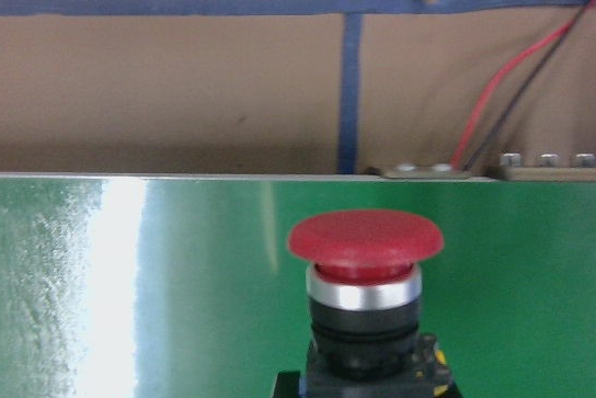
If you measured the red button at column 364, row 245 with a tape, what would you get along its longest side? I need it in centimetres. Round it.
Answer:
4
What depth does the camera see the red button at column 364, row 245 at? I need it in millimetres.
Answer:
131
